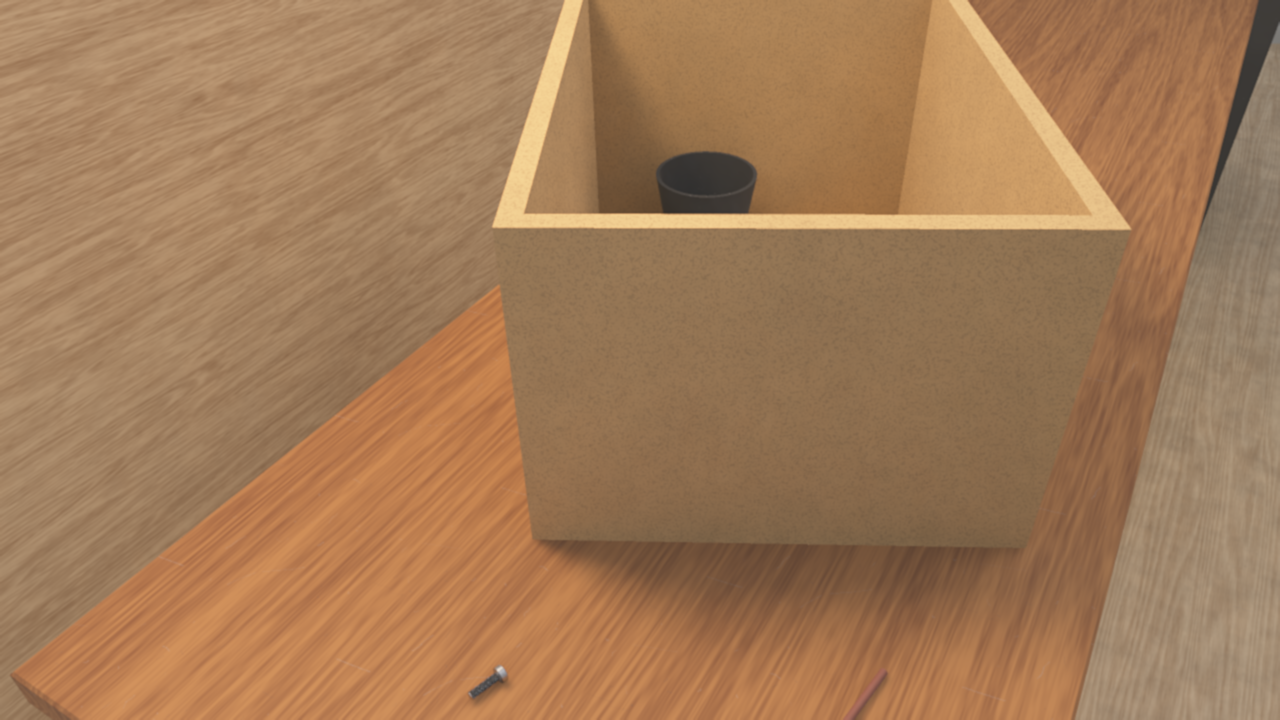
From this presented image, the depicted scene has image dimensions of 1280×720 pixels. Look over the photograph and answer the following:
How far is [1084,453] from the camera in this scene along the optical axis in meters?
0.650

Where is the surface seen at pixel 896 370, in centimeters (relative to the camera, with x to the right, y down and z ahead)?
(13.4, 0.5, 50.7)

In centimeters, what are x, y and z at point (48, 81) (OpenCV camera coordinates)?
(-40.0, -18.8, 65.5)

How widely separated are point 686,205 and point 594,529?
0.306m

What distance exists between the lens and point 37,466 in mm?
732

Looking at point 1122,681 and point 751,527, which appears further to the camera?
point 1122,681

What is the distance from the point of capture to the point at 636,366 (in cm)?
51.3

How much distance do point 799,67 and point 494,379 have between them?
36.2 cm

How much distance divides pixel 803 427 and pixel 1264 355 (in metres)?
2.109

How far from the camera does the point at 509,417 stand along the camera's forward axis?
691mm

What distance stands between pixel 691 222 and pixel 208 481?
0.618 metres

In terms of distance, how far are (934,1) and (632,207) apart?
0.306 meters

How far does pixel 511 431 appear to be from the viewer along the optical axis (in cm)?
67.9

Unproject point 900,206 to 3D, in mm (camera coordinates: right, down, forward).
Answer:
(235, -138, 874)

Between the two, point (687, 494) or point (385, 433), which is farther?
point (385, 433)

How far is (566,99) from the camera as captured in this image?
2.108ft

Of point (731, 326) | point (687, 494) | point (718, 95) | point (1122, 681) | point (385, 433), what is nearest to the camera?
point (731, 326)

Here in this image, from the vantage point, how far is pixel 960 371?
50.6 cm

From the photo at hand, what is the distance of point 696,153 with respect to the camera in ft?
2.749

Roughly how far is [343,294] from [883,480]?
2.005 ft

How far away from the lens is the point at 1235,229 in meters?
2.621

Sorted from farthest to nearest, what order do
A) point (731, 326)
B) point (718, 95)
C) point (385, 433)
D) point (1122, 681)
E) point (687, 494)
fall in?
point (1122, 681)
point (718, 95)
point (385, 433)
point (687, 494)
point (731, 326)

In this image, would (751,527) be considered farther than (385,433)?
No
